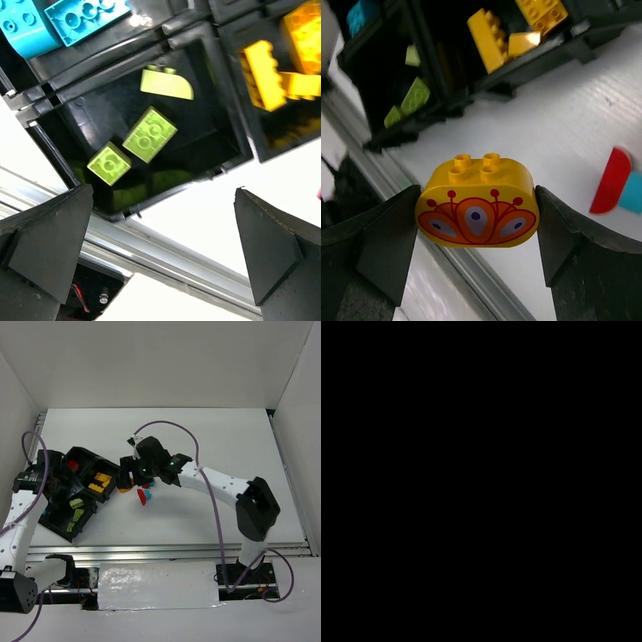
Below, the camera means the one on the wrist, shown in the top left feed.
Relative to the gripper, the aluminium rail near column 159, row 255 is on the left.
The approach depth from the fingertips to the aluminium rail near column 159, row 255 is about 5.2cm.
